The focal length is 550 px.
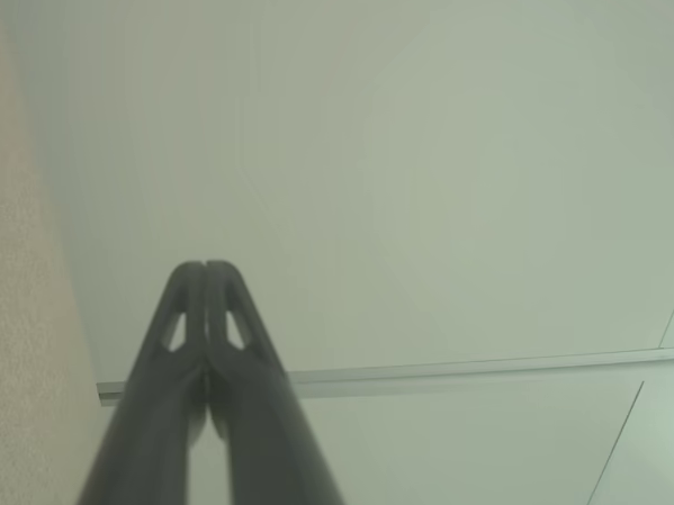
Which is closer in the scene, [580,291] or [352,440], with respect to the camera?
[580,291]

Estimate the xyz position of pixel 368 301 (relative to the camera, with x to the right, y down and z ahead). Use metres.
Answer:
(0.044, 0.076, 0.879)

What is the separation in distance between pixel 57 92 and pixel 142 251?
0.851 ft

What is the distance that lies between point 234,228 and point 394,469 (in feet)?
1.905

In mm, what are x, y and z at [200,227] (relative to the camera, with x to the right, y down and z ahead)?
(-197, -36, 787)

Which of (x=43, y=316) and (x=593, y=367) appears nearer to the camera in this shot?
(x=43, y=316)

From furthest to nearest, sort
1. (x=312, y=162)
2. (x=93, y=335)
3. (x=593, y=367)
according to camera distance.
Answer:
(x=593, y=367) → (x=93, y=335) → (x=312, y=162)

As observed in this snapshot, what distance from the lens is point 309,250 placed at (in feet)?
2.698

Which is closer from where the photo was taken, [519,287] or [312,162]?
[312,162]

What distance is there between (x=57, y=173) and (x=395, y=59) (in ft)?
1.533

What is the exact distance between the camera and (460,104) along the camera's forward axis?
724 mm

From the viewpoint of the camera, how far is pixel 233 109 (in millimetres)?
707

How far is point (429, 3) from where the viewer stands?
2.154ft

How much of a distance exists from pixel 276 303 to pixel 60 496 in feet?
1.717

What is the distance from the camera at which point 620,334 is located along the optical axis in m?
0.935

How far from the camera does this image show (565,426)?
3.462 feet

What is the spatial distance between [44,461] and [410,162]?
1.890ft

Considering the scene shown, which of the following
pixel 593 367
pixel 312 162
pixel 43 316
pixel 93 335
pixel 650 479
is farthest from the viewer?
pixel 650 479

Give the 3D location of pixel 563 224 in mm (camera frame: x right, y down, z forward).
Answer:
(297, -39, 821)

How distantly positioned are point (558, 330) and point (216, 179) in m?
0.565

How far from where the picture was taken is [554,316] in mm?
907

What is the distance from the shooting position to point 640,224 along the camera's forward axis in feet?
2.702

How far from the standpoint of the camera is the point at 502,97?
28.44 inches
